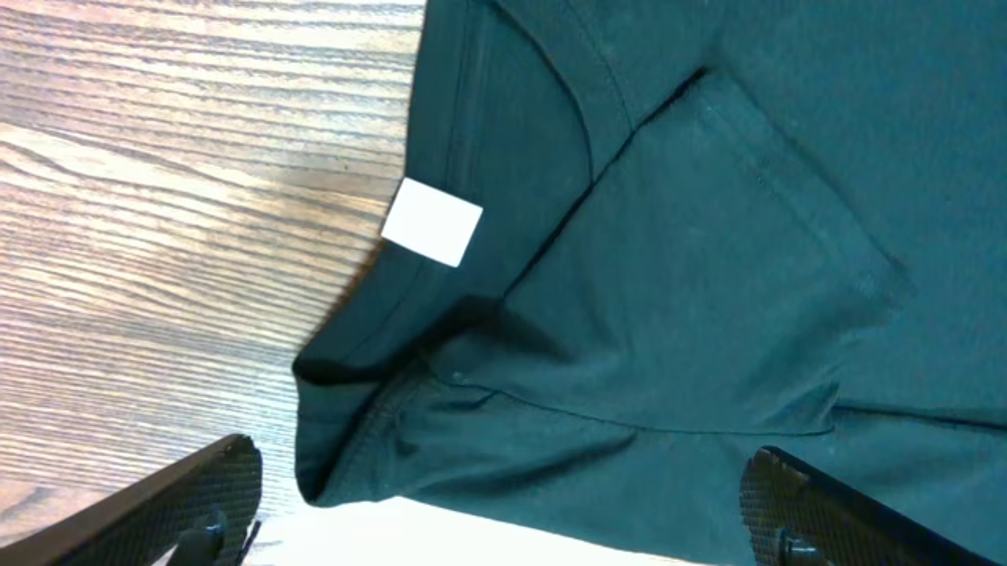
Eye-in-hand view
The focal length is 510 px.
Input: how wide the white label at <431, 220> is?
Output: Around 3.4 centimetres
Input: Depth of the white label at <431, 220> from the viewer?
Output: Around 21.2 centimetres
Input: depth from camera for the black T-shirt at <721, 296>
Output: Around 23.5 centimetres
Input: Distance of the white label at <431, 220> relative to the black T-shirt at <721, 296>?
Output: Around 13.6 centimetres
